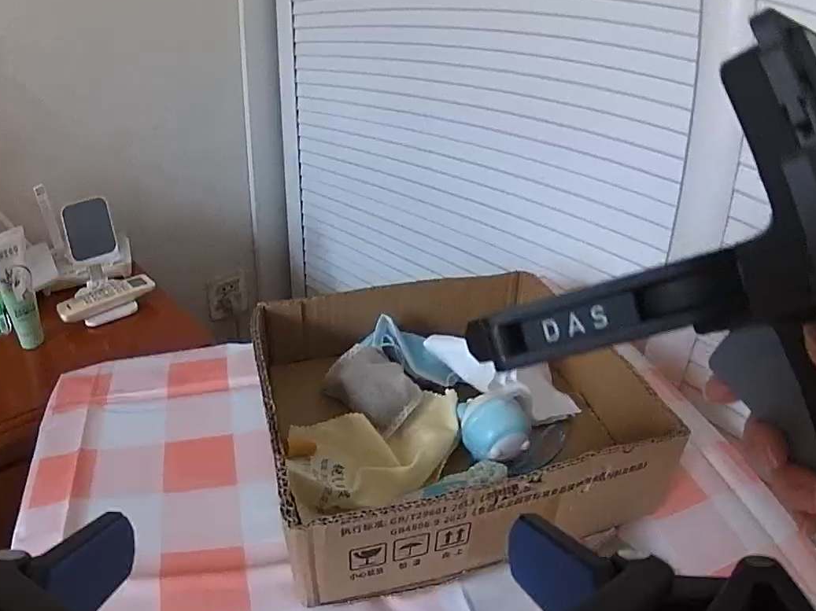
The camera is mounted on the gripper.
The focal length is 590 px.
Input: To reach the grey pouch, does the cardboard box seen at (614, 470) need to go left or right, judging by the image?
A. right
B. left
Output: B. left
Input: Please say whether the grey pouch is too wide for gripper fingers that open to 3.4 cm.
A. Yes
B. No
Output: A. Yes
